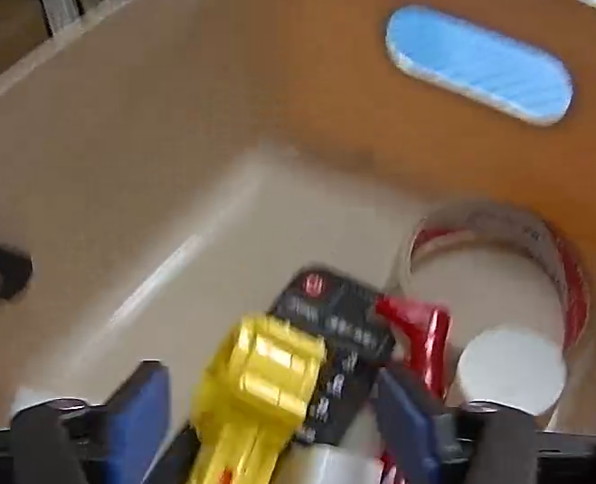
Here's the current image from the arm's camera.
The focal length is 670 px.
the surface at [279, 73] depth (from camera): 11.7 inches.
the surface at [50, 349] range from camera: 10.1 inches.
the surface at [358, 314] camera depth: 10.0 inches.
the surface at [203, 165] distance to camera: 11.7 inches.
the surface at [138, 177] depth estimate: 10.4 inches.
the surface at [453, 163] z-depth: 11.3 inches.
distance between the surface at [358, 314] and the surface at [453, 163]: 3.3 inches.
